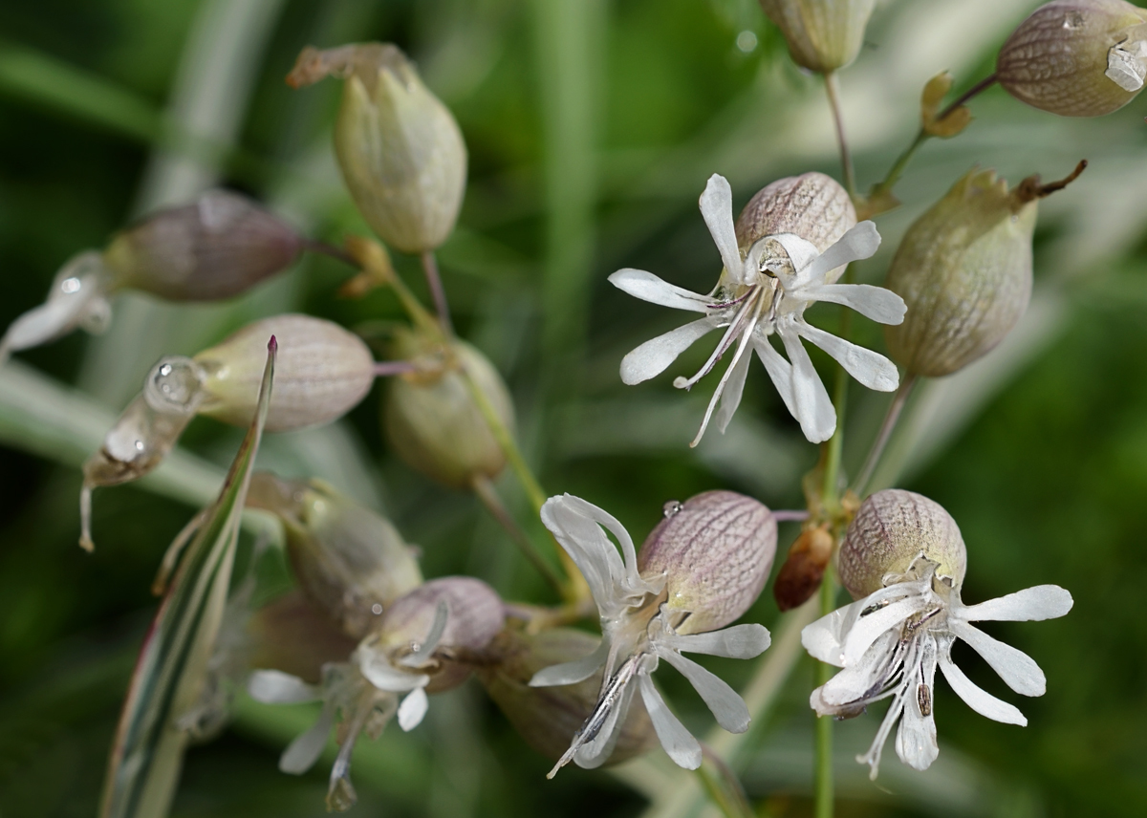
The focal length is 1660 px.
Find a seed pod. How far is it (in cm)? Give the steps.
Location: (392, 143)
Opposite edges: (346, 47), (438, 245)
Size in the image = √((438 − 346)² + (245 − 47)²) = 218 px
Real size ≈ 1.6 cm
Distance = focal length × real size / size in the image = 1660 × 1.6 / 218 = 12.2 cm
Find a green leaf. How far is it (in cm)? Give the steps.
Location: (180, 646)
Opposite edges: (125, 814), (273, 336)
Size in the image = √((273 − 125)² + (814 − 336)²) = 500 px
Real size ≈ 3.4 cm
Distance = focal length × real size / size in the image = 1660 × 3.4 / 500 = 11.3 cm
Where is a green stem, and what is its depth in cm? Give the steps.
Location: (824, 721)
Opposite edges: (821, 817), (831, 565)
Size in the image = √((831 − 821)² + (817 − 565)²) = 252 px
Real size ≈ 1.7 cm
Distance = focal length × real size / size in the image = 1660 × 1.7 / 252 = 11.2 cm
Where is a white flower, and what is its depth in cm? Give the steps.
Location: (768, 313)
Opposite edges: (609, 279), (898, 322)
Size in the image = √((898 − 609)² + (322 − 279)²) = 292 px
Real size ≈ 1.7 cm
Distance = focal length × real size / size in the image = 1660 × 1.7 / 292 = 9.7 cm
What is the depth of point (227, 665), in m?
0.121
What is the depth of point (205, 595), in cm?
11.2
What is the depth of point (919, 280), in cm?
11.0
